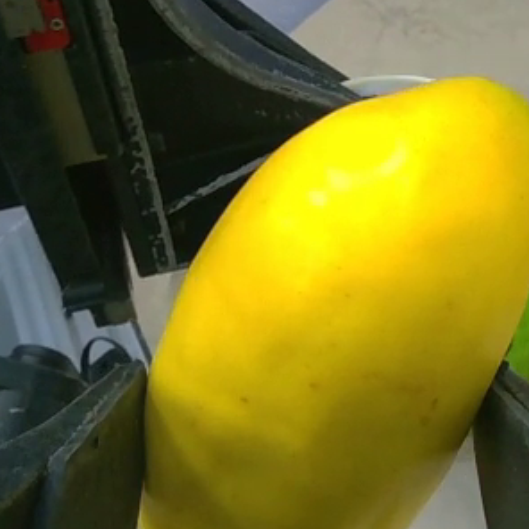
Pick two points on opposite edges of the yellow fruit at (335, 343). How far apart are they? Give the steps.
Real size ~ 5.1 cm
Edge pixels: (187, 273), (476, 410)
Size in the image = sqrt((476 - 187)**2 + (410 - 273)**2) = 320 px
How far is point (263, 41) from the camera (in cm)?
19.1
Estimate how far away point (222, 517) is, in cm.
12.5
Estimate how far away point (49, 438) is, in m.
0.10
